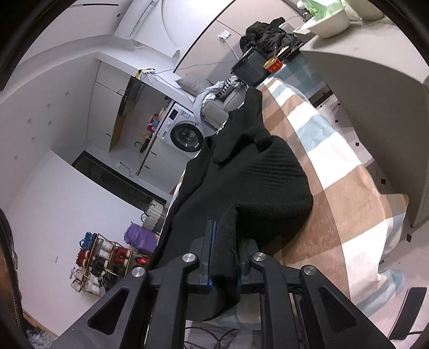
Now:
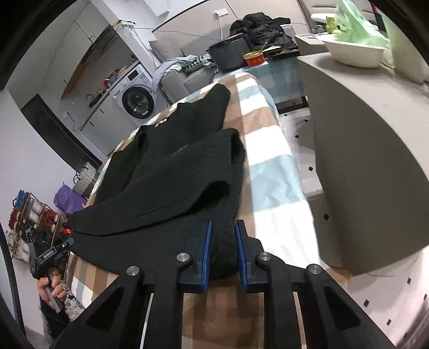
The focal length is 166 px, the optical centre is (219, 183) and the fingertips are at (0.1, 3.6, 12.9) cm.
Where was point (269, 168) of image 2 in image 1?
[308, 126]
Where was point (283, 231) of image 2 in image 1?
[328, 154]
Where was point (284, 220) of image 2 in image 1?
[327, 148]
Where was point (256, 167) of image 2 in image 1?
[300, 130]
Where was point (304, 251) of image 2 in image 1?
[347, 159]
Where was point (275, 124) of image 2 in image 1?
[304, 103]
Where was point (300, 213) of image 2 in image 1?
[336, 139]
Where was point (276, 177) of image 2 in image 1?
[313, 128]
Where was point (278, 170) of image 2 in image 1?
[314, 124]
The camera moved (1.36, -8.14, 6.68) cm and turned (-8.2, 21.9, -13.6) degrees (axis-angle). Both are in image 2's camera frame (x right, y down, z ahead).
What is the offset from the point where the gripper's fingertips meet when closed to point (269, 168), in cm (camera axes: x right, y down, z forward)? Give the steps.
In image 1: (308, 126)
Lens distortion: too large to triangulate
Depth by eye ≈ 18.4 cm
Right of the camera ≈ 5.7 cm
Down from the camera ≈ -1.7 cm
From the fingertips = (right, down, depth) − fingertips = (5.7, -1.7, 18.4) − (0.1, 3.6, 12.9) = (5.6, -5.3, 5.5) cm
Would the fingertips close on that exact spot? no
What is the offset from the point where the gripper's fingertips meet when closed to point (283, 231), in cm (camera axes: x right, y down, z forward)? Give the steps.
In image 1: (328, 154)
Lens distortion: noticeable, but triangulation still works here
Corrected for the turn = (328, 154) rotated by (8.2, -21.9, 13.6) degrees = (260, 152)
Parallax in y = 152 − 231 = -79 px
Pixels from centre = 152 − 183 = -31 px
Depth = (focal length × move down − pixels from centre × move ahead) / parallax = (166 × (-8.14) − (-31) × 6.68) / (-79) = (-1351.24 − (-207.08)) / (-79) = -1144.16 / (-79) = 14.5 cm
Right of the camera ≈ 6.0 cm
Down from the camera ≈ 4.5 cm
From the fingertips = (right, down, depth) − fingertips = (6.0, 4.5, 14.5) − (0.1, 3.6, 12.9) = (5.9, 0.9, 1.6) cm
Would the fingertips close on that exact spot? no
